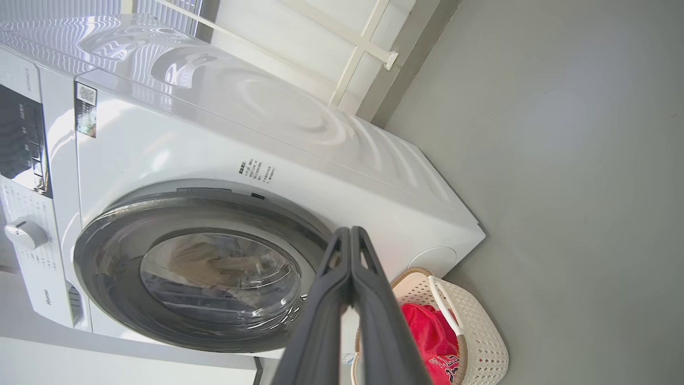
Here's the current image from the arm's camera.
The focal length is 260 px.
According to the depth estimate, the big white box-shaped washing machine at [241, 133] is 39 cm from the camera.
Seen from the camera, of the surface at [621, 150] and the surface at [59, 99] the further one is the surface at [621, 150].
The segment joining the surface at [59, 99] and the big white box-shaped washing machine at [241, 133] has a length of 22 cm.
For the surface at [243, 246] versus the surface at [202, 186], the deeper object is the surface at [243, 246].
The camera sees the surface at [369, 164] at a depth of 54 cm.
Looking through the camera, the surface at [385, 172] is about 55 cm away.
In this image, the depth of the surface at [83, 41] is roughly 38 cm.
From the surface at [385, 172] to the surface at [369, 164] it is 4 cm.
